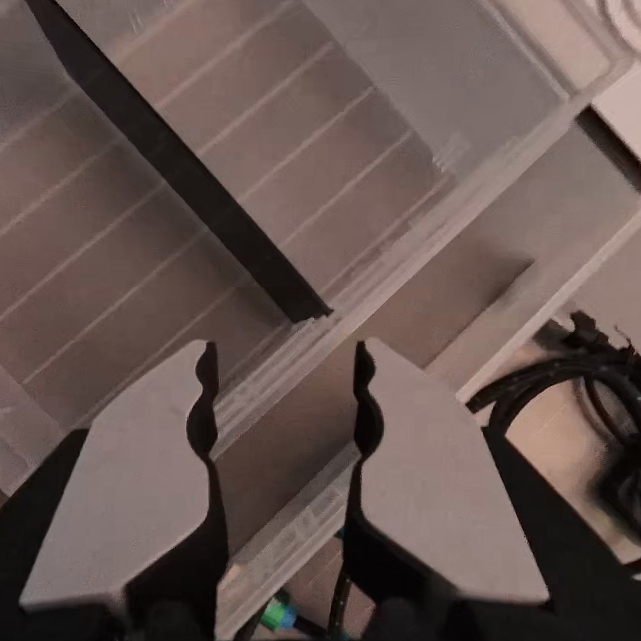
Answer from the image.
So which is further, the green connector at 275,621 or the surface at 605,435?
Farther: the surface at 605,435

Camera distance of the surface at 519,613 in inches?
It's roughly 2.3 inches from the lens.

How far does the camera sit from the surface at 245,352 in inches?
I'd estimate 9.6 inches.

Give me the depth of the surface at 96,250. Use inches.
9.4 inches or so.

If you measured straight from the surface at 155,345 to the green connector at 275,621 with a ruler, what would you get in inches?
6.3 inches

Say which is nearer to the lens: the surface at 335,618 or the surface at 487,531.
Pretty sure it's the surface at 487,531.

